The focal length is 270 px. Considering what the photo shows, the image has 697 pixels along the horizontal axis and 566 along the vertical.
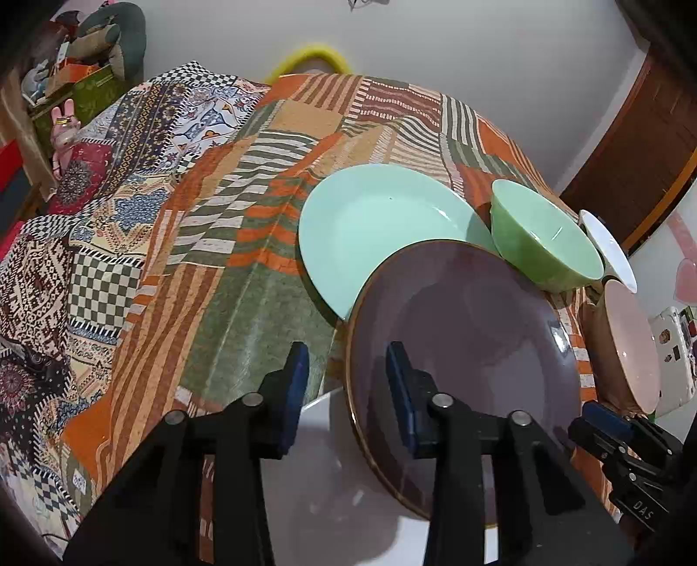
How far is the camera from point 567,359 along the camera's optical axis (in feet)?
0.507

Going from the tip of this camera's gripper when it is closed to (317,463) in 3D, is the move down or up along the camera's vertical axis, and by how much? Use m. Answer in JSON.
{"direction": "down", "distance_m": 0.060}

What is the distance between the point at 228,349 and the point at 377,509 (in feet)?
0.438

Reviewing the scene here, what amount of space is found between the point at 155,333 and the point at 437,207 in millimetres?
289

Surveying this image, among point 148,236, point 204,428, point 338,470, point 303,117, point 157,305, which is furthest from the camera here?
point 303,117

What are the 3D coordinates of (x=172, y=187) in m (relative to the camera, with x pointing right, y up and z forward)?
(-0.323, 0.172, 0.389)

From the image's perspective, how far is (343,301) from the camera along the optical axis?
0.170 metres

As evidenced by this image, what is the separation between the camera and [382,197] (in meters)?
0.243

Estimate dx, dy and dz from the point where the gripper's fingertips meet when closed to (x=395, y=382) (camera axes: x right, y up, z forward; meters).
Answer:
(0.017, -0.003, -0.037)

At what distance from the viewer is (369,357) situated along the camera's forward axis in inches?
4.91

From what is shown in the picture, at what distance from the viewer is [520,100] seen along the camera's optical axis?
111.9 centimetres

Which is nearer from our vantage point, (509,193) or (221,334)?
(221,334)

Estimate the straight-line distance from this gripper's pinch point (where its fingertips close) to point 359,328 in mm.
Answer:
13

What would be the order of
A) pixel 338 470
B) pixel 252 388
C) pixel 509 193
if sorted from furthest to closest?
pixel 509 193 → pixel 252 388 → pixel 338 470

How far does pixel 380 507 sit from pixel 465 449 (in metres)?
0.104

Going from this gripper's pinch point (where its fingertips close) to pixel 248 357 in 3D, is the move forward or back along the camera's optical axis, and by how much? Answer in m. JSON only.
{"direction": "forward", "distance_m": 0.022}

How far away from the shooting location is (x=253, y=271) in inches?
7.14

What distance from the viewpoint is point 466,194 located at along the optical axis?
0.274m

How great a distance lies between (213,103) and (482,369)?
2.236ft

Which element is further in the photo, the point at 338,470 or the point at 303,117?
the point at 303,117

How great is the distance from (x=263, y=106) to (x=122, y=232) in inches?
14.29

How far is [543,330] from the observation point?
0.169m

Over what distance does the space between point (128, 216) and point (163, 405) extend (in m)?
0.348

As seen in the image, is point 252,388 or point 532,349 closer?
point 252,388

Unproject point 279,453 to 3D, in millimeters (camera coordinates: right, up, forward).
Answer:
(-20, -49, 63)

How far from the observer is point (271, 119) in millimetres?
394

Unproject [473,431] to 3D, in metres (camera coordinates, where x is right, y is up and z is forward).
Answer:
(0.035, -0.042, 0.060)
